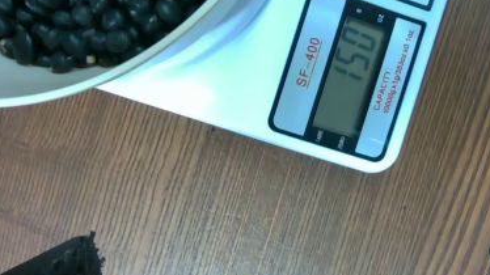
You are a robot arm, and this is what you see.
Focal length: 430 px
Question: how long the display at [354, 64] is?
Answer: Somewhere around 5.0 centimeters.

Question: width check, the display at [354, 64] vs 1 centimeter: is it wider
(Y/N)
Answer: Y

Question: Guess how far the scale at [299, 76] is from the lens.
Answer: I'd say 18.8 centimeters.

